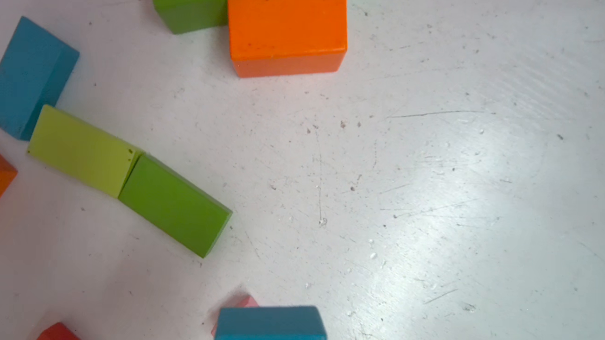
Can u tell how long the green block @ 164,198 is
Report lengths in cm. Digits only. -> 6.1
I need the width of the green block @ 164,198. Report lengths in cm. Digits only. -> 3.1
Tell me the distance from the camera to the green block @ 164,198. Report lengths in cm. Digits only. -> 17.8
